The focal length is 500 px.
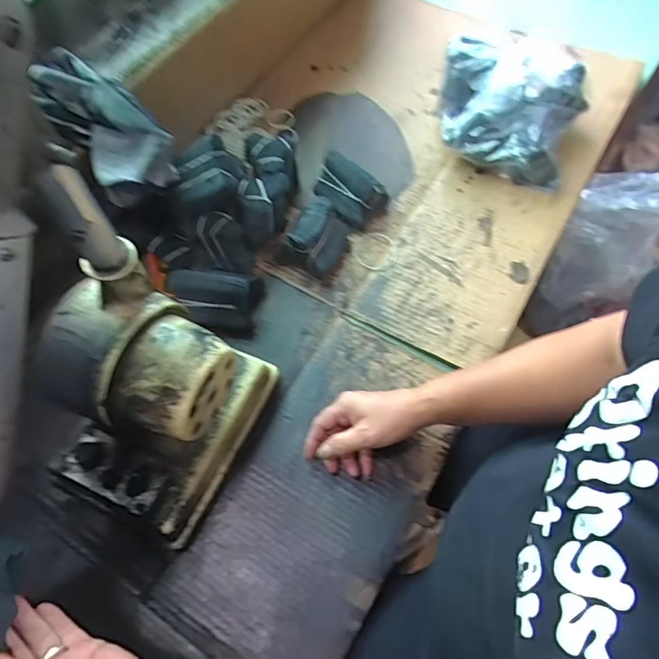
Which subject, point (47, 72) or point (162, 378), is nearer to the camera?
point (162, 378)

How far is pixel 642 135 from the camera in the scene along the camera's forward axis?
1.60 m

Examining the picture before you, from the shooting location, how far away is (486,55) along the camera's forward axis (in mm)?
722

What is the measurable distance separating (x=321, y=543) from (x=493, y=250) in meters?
0.43

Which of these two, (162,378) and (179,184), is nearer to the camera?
(162,378)

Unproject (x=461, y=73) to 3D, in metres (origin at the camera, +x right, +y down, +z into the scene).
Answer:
(0.192, -0.373, 0.722)

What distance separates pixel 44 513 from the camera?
526 millimetres

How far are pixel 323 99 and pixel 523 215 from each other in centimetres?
36.6

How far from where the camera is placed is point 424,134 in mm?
775

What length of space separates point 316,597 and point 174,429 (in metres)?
0.24

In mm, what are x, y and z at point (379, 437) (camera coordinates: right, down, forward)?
(52, 111, 509)

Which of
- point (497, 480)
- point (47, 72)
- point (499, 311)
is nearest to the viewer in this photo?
point (497, 480)

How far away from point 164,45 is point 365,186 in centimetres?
32.9

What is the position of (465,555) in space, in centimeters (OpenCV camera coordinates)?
(12.4, 20.7, 45.4)

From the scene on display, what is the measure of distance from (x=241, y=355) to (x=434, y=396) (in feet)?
0.71

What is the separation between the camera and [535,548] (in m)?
0.33

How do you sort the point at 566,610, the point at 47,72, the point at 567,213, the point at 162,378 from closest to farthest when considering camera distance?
the point at 566,610 → the point at 162,378 → the point at 47,72 → the point at 567,213

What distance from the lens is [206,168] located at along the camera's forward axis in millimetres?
576

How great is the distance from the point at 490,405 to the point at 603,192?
0.43 metres

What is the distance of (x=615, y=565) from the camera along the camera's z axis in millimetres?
272

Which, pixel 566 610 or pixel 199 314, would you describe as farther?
pixel 199 314

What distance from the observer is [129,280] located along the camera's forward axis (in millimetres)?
413

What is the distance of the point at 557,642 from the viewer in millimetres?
271
